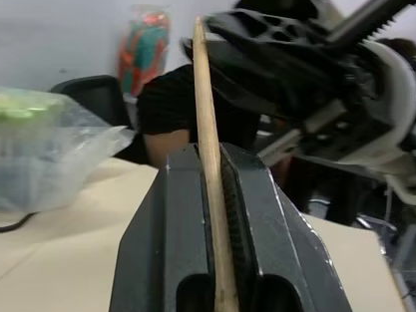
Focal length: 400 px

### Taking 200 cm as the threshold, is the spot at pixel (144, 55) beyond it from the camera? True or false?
False

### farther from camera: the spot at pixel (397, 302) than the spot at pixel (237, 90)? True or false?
True

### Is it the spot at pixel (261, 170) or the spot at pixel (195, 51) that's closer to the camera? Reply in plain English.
Comparing how far the spot at pixel (261, 170) and the spot at pixel (195, 51) are from the camera, the nearer is the spot at pixel (261, 170).

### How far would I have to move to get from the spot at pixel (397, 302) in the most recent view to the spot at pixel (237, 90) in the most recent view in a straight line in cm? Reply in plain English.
The spot at pixel (397, 302) in the most recent view and the spot at pixel (237, 90) in the most recent view sit about 47.0 cm from each other.

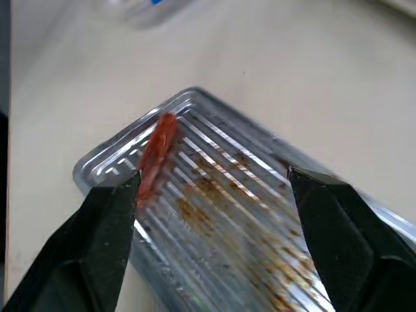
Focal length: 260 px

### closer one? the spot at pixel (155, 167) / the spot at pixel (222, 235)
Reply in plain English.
Checking the spot at pixel (155, 167) against the spot at pixel (222, 235), the one with less depth is the spot at pixel (222, 235).

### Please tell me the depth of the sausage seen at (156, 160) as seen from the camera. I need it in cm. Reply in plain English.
The sausage seen at (156, 160) appears at a camera distance of 20.4 cm.

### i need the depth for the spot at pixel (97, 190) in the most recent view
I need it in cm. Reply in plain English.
Relative to the camera, the spot at pixel (97, 190) in the most recent view sits at a depth of 7.5 cm.

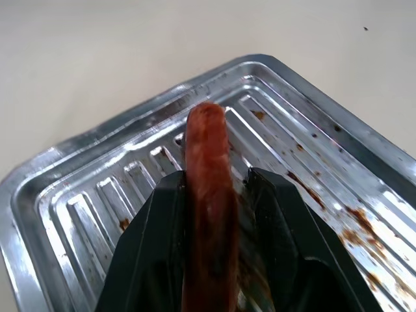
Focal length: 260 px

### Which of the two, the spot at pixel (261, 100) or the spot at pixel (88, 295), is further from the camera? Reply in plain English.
Of the spot at pixel (261, 100) and the spot at pixel (88, 295), the more distant from the viewpoint is the spot at pixel (261, 100).

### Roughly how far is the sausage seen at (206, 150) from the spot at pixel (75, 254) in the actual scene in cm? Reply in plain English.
distance from the sausage seen at (206, 150) to the spot at pixel (75, 254) is roughly 6.3 cm

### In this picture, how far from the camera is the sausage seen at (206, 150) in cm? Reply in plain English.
The camera is separated from the sausage seen at (206, 150) by 9.0 cm.

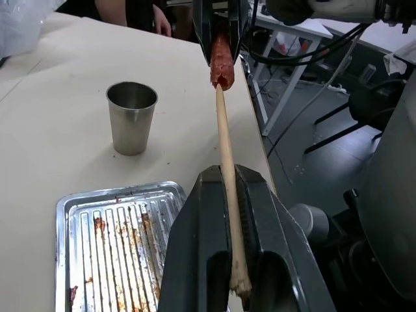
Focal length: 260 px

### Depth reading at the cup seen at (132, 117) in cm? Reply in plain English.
The picture puts the cup seen at (132, 117) at a depth of 30.4 cm.

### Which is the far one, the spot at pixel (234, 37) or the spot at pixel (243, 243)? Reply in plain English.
Comparing the spot at pixel (234, 37) with the spot at pixel (243, 243), the object at greater depth is the spot at pixel (234, 37).

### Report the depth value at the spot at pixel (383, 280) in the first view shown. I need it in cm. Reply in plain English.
The camera is separated from the spot at pixel (383, 280) in the first view shown by 55.8 cm.

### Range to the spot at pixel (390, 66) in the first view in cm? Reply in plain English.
The depth of the spot at pixel (390, 66) in the first view is 19.5 cm.

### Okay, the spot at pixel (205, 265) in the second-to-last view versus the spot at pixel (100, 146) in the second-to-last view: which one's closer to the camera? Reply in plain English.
Weighing the spot at pixel (205, 265) in the second-to-last view against the spot at pixel (100, 146) in the second-to-last view for camera distance, the nearer is the spot at pixel (205, 265) in the second-to-last view.

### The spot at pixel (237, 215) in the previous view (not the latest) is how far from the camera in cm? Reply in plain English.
The spot at pixel (237, 215) in the previous view (not the latest) appears at a camera distance of 8.4 cm.

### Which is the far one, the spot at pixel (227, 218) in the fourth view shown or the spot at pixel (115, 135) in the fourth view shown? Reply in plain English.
Of the spot at pixel (227, 218) in the fourth view shown and the spot at pixel (115, 135) in the fourth view shown, the one farther from the camera is the spot at pixel (115, 135) in the fourth view shown.

